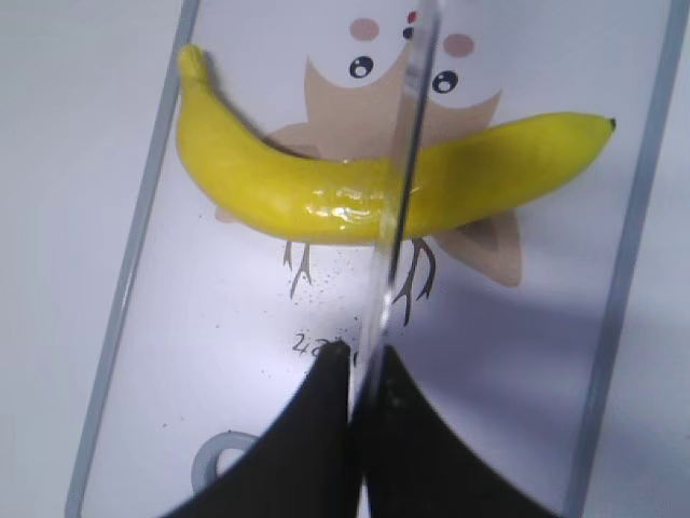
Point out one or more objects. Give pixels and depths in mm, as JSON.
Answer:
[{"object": "banana", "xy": [325, 189], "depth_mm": 205}]

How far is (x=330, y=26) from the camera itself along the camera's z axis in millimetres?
240

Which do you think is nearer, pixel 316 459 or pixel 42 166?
pixel 316 459

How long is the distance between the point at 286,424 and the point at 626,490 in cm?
20.7

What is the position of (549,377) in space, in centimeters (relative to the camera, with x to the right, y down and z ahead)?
(8.6, 5.7, 22.6)

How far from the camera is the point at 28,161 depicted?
0.860ft

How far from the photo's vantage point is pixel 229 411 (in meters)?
0.24

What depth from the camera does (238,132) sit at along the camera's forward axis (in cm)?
21.7

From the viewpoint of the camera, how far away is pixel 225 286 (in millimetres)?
243

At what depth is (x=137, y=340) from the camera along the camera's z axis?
0.812ft

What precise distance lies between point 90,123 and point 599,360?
0.26m

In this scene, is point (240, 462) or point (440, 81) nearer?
point (240, 462)

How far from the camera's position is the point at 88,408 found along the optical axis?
25.0 cm

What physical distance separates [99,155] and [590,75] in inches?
8.96

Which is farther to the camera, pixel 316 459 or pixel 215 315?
pixel 215 315

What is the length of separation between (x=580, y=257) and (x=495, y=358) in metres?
0.06

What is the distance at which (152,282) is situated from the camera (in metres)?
0.25

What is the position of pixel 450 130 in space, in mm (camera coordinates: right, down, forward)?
(45, -50, 233)
